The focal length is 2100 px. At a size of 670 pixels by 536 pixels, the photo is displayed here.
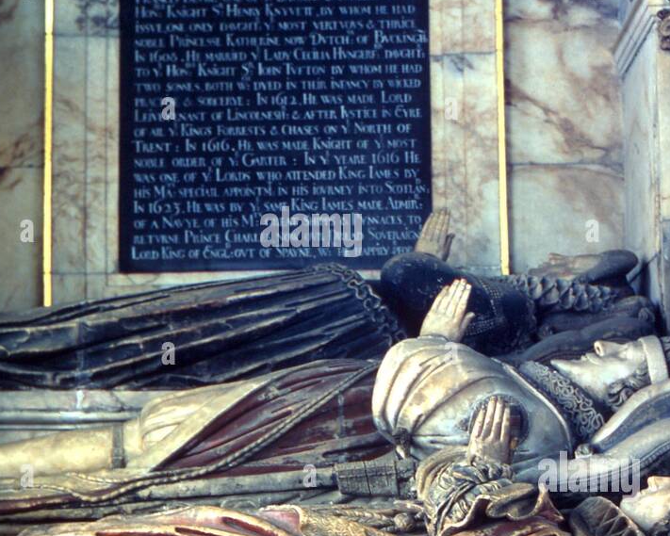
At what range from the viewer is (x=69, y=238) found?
40.4ft

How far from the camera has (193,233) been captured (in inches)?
485

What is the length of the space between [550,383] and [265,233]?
2.52m

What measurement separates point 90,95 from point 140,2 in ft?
2.12

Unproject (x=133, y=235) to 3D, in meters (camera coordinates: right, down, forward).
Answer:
(-1.18, -0.19, 12.32)

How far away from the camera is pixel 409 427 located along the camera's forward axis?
32.9 feet

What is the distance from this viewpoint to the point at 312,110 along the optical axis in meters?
12.5

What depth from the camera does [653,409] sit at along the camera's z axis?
33.3 feet

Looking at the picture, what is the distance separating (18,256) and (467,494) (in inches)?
160

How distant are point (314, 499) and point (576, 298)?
222 cm

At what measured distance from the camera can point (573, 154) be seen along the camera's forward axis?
1254cm

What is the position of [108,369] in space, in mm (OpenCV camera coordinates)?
(-1203, 541, 11157)

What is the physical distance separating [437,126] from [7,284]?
8.89 ft

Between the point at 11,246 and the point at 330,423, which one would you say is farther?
the point at 11,246

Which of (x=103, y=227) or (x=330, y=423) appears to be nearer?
(x=330, y=423)

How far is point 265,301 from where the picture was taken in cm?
1136

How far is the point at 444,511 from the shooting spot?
30.4 feet

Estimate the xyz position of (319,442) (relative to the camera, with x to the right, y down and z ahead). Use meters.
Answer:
(-0.07, 0.86, 10.32)

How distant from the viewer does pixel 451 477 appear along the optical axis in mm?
9402

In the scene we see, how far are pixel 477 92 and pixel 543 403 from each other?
295 cm

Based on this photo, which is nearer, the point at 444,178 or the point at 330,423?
the point at 330,423
